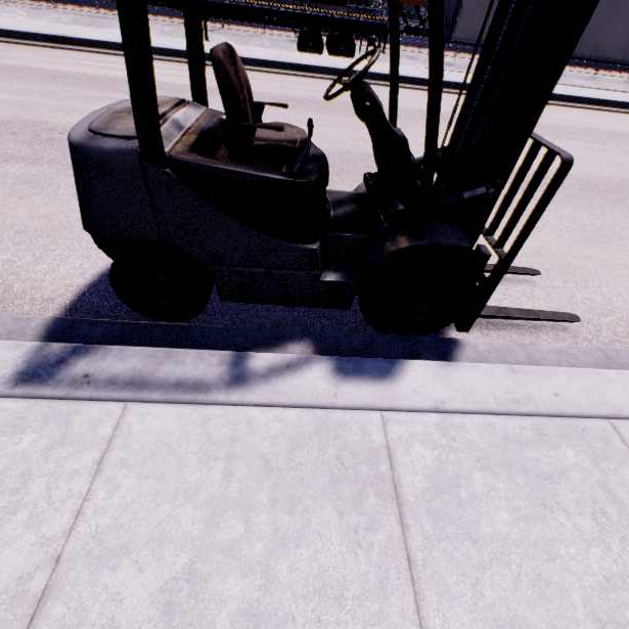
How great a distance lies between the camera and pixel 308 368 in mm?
1798

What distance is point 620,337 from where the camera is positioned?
106 inches

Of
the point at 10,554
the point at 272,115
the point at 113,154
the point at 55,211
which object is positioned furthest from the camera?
the point at 272,115

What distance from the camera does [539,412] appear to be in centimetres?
176

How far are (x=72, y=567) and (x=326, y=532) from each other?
0.90 m

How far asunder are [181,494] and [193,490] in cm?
5

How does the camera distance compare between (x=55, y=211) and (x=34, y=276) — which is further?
(x=55, y=211)

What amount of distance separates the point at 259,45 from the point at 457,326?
1909cm

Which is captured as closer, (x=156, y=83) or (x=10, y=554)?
(x=10, y=554)

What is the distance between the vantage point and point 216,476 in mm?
1384

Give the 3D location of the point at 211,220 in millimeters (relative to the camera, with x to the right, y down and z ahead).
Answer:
(-570, -518, 1789)

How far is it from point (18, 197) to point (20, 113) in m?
3.17

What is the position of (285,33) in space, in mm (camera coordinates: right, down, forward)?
(-1551, -15098, 17380)

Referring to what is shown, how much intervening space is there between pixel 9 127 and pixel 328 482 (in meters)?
6.48

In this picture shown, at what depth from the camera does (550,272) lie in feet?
10.8

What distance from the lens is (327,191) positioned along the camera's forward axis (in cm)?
252

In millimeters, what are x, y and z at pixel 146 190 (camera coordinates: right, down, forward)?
(-862, -635, 1664)

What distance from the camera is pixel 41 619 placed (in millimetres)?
1034

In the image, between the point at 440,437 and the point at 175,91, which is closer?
the point at 440,437

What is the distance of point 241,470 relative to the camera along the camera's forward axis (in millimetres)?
1409

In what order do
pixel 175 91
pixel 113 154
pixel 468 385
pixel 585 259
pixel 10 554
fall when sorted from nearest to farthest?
pixel 10 554, pixel 113 154, pixel 468 385, pixel 585 259, pixel 175 91

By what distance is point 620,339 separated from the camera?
8.81 feet

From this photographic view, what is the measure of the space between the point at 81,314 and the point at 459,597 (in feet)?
8.61
